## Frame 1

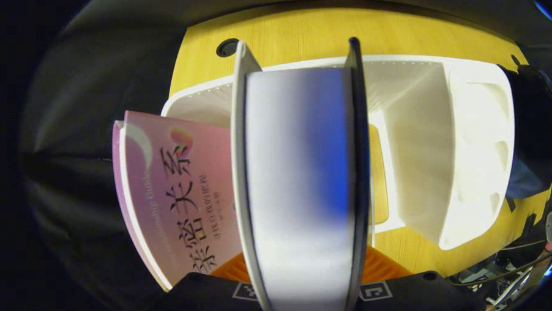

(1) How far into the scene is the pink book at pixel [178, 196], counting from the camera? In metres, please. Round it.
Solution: approximately 0.12 m
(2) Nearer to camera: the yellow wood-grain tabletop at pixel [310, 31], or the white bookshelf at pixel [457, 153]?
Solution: the white bookshelf
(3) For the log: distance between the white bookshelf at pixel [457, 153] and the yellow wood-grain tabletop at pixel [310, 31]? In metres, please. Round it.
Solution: approximately 0.34 m
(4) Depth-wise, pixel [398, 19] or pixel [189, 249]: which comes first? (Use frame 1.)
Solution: pixel [189, 249]
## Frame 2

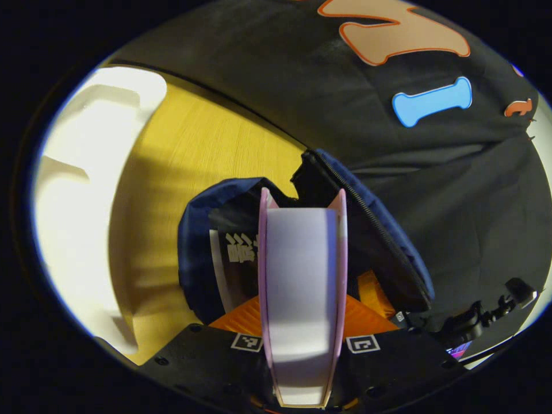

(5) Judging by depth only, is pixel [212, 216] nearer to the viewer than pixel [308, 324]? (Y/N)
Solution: N
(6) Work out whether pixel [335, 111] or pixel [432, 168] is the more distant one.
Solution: pixel [432, 168]
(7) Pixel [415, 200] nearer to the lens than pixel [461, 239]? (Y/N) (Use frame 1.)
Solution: N
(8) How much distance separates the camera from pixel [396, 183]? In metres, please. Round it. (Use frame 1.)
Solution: approximately 0.26 m
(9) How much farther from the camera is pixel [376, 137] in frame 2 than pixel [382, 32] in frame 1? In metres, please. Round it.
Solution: 0.19 m
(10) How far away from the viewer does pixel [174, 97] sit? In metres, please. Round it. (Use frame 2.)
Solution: approximately 0.31 m
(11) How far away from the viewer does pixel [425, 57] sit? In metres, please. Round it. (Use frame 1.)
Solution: approximately 0.10 m
